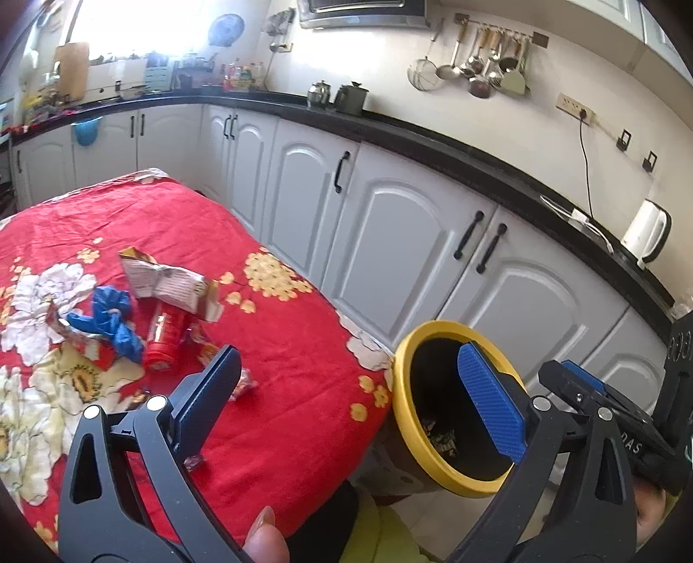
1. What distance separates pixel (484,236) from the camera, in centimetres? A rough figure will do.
53 centimetres
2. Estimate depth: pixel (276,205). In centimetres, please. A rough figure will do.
100 centimetres
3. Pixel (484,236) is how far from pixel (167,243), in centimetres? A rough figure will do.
60 centimetres
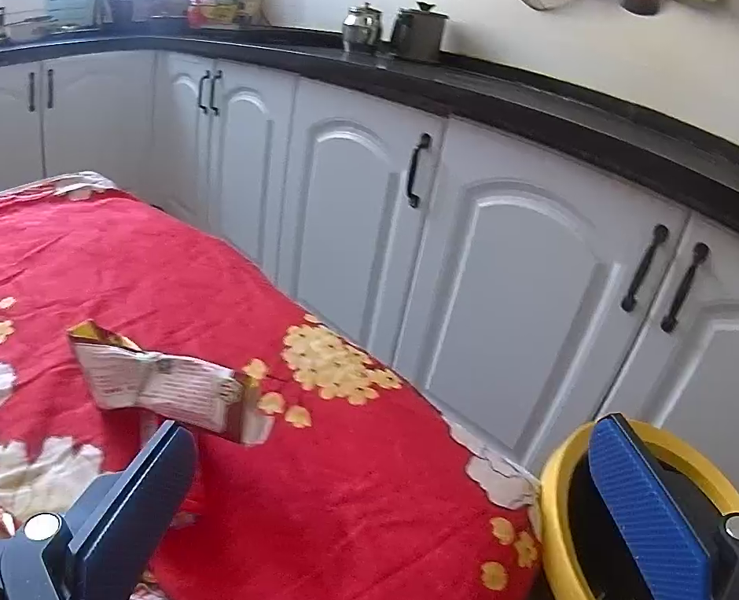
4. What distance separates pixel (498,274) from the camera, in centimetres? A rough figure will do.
74 centimetres
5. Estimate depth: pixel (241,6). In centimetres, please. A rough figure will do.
170 centimetres
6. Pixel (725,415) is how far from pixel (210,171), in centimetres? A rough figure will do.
135 centimetres
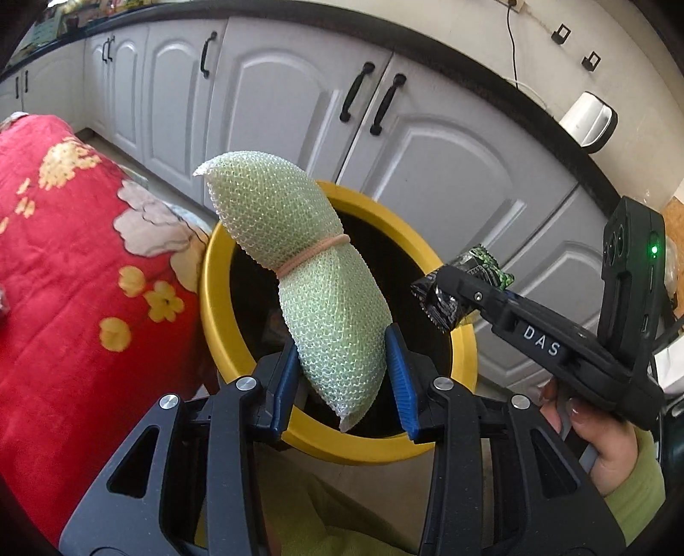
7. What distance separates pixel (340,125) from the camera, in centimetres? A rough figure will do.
45 centimetres
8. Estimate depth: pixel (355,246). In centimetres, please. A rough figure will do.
33 centimetres
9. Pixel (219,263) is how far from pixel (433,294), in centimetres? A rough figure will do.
15 centimetres
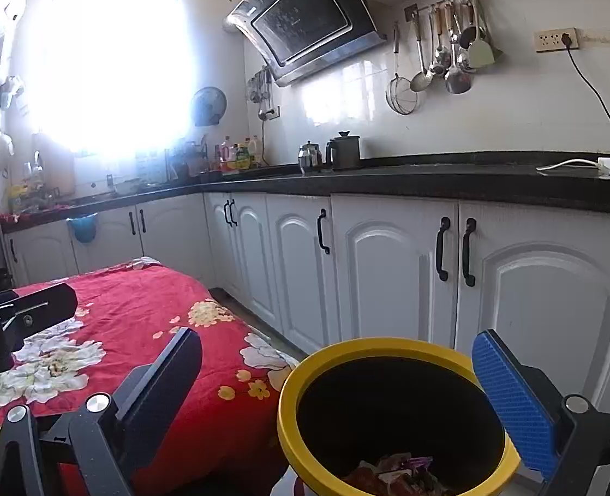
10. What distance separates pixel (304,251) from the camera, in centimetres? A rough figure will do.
107 centimetres
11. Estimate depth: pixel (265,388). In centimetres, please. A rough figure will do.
34 centimetres
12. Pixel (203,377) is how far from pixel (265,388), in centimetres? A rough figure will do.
7 centimetres
